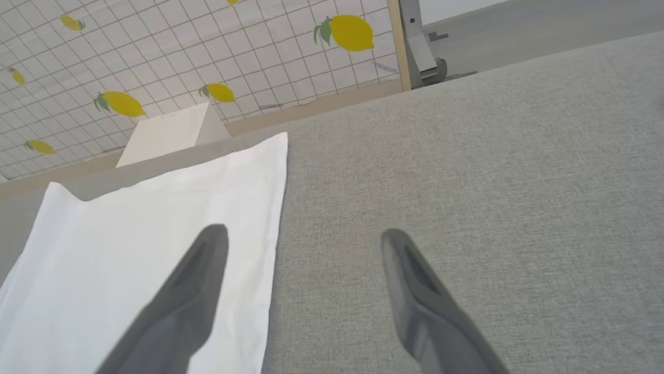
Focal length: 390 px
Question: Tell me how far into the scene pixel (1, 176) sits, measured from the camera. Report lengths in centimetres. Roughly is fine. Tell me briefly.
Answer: Pixel (1, 176) sits about 109 centimetres away.

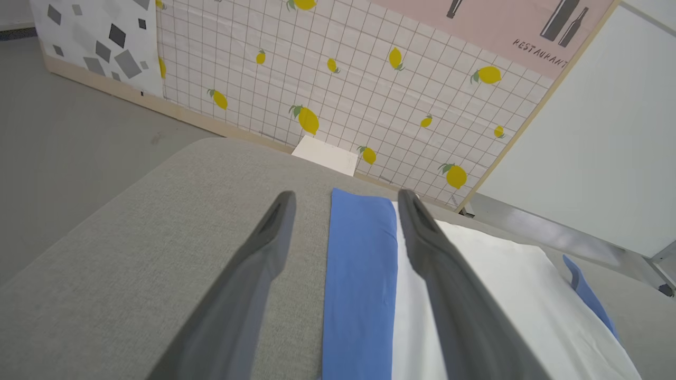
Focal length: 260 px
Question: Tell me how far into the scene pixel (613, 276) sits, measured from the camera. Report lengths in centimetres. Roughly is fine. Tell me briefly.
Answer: Pixel (613, 276) sits about 48 centimetres away.

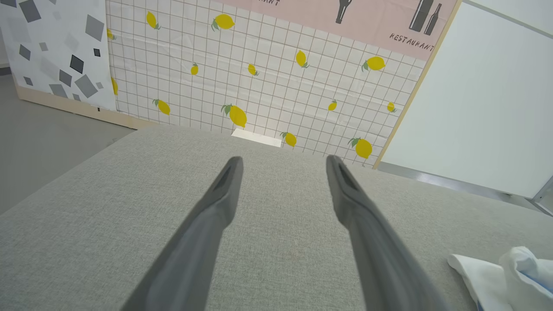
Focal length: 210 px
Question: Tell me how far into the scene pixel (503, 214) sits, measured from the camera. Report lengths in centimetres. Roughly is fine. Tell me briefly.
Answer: Pixel (503, 214) sits about 41 centimetres away.

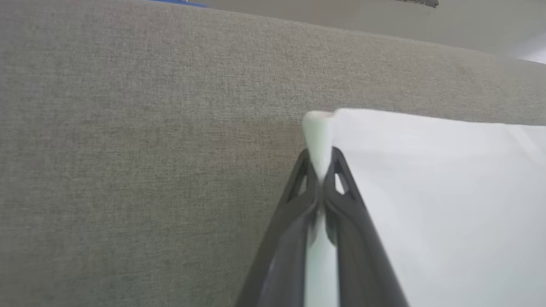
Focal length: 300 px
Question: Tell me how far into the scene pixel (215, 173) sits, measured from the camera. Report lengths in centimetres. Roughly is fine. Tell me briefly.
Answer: Pixel (215, 173) sits about 14 centimetres away.

